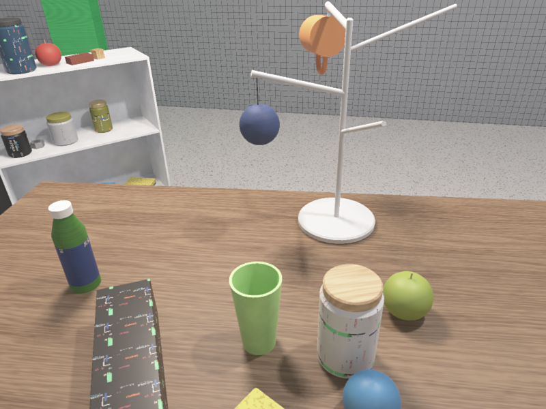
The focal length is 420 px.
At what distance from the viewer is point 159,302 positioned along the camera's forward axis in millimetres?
656

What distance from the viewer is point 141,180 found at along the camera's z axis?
1.77 m

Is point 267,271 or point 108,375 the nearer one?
point 108,375

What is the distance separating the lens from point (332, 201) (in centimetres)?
87.3

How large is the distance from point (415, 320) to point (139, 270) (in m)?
0.45

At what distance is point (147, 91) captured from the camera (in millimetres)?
1571

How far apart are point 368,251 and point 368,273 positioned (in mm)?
253

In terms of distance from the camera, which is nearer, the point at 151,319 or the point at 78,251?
the point at 151,319

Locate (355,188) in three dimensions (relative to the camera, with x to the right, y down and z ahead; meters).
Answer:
(0.549, -0.106, 2.812)

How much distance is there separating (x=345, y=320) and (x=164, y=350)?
0.851 feet

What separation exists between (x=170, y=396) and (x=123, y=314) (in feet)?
0.39

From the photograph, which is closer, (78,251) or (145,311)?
(145,311)

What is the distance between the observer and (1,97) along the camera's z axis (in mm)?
1453

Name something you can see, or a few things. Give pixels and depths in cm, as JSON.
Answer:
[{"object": "mug", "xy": [322, 38], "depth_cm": 74.2}, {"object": "cup", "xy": [258, 307], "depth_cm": 51.1}, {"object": "bottle", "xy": [74, 249], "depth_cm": 63.3}, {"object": "jar", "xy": [349, 320], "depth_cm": 47.5}]

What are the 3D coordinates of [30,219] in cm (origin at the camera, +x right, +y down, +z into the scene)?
(-49.4, 3.0, 86.6)

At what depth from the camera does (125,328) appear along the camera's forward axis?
1.723ft

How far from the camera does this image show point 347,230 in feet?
2.57

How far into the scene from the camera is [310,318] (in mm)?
621
